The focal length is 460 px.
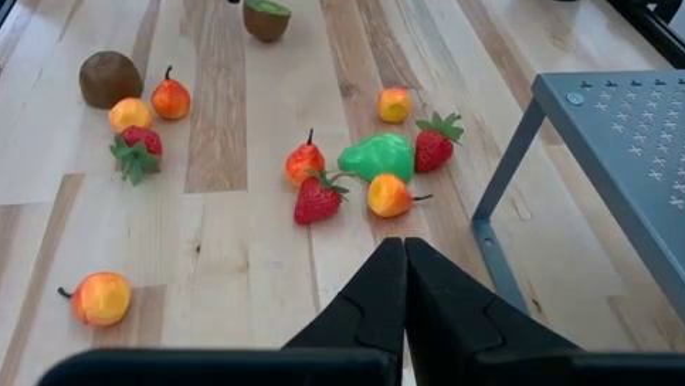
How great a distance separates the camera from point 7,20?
18.33 inches

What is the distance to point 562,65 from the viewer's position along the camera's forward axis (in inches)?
19.64

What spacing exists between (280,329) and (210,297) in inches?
1.95

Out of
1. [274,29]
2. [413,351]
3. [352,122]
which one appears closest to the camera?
[413,351]

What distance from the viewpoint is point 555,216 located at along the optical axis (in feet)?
1.181

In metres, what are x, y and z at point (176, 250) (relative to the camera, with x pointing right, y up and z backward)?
(-0.111, -0.038, -0.315)

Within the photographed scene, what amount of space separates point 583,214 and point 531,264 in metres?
0.075

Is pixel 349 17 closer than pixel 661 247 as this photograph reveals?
No

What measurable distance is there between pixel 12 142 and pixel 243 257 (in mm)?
211

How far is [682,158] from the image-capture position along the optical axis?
0.698 feet

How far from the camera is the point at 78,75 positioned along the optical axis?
1.376 feet

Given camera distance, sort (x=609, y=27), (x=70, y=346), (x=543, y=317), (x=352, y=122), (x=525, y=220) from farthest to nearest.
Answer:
1. (x=609, y=27)
2. (x=352, y=122)
3. (x=525, y=220)
4. (x=543, y=317)
5. (x=70, y=346)

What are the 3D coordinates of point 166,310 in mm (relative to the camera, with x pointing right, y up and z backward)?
(-108, -72, -289)

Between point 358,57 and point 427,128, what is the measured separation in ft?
0.457

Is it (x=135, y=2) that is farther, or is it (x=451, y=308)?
(x=135, y=2)

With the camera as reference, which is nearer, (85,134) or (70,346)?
(70,346)

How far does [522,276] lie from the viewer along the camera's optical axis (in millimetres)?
323

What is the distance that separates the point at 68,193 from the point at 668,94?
392 mm

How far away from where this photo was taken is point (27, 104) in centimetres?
39.1

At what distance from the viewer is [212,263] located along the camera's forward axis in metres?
0.312

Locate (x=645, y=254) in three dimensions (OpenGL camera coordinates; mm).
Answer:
(125, -25, -184)

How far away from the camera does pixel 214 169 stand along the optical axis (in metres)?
0.363

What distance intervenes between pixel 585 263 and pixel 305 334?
32.8cm
